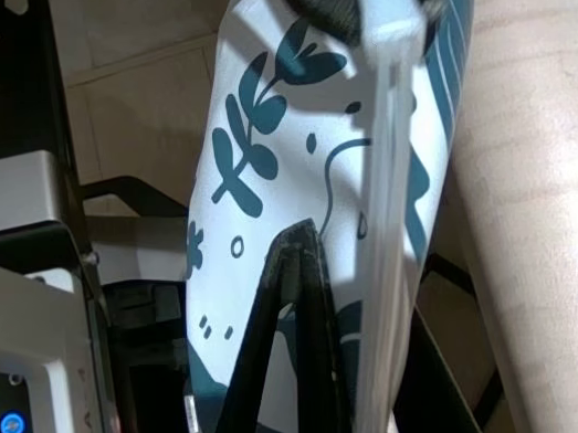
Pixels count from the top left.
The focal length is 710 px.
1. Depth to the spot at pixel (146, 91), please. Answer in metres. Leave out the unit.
1.24
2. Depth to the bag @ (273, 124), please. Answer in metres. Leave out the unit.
0.13
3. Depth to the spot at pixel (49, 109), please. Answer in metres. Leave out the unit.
0.52
